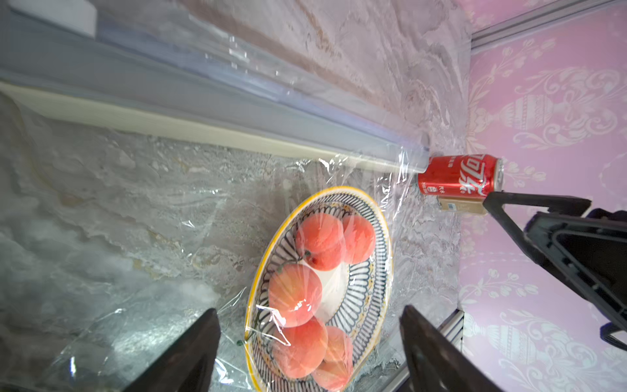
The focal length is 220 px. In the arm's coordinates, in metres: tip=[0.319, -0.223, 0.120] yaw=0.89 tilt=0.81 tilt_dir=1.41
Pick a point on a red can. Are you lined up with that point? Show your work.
Red can: pixel (458, 176)
Spot straight below the gripper: (216, 247)
Gap right in the picture: about 0.345 m
Gap up in the picture: about 0.046 m
Picture right, in the arm's axes = (cos(yaw), sin(yaw)) = (cos(0.89), sin(0.89)) = (0.629, 0.777)
Picture up, in the arm's axes = (-sin(yaw), cos(yaw)) = (-0.777, 0.629)
Move = gap right * picture right + gap up * picture up = 0.345 * (0.629, 0.777) + 0.046 * (-0.777, 0.629) = (0.181, 0.297) m
Target = tip + move = (0.319, -0.223) + (0.181, 0.297) = (0.500, 0.074) m
Distance to move = sqrt(0.181^2 + 0.297^2) = 0.348 m
Lined up (within 0.02 m)? 0.348 >= 0.02, so no
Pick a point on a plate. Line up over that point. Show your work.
Plate: pixel (356, 286)
Spot straight below the gripper: (216, 247)
Gap right in the picture: about 0.168 m
Gap up in the picture: about -0.085 m
Picture right, in the arm's axes = (cos(yaw), sin(yaw)) = (cos(0.89), sin(0.89)) = (0.629, 0.777)
Picture up, in the arm's axes = (-sin(yaw), cos(yaw)) = (-0.777, 0.629)
Move = gap right * picture right + gap up * picture up = 0.168 * (0.629, 0.777) + (-0.085) * (-0.777, 0.629) = (0.172, 0.077) m
Target = tip + move = (0.319, -0.223) + (0.172, 0.077) = (0.491, -0.146) m
Distance to move = sqrt(0.172^2 + 0.077^2) = 0.188 m
Lined up before moving (within 0.02 m)? 0.188 >= 0.02, so no
